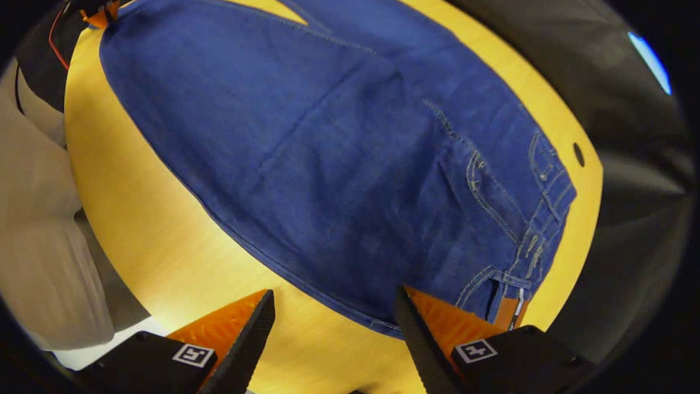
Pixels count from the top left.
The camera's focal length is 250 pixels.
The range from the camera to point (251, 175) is 15.8cm.
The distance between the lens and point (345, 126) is 17.7cm.
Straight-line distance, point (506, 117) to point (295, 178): 25.0cm.
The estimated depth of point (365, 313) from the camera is 15.3cm.
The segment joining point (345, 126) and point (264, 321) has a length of 16.1cm.
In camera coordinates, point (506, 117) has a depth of 22.7cm.
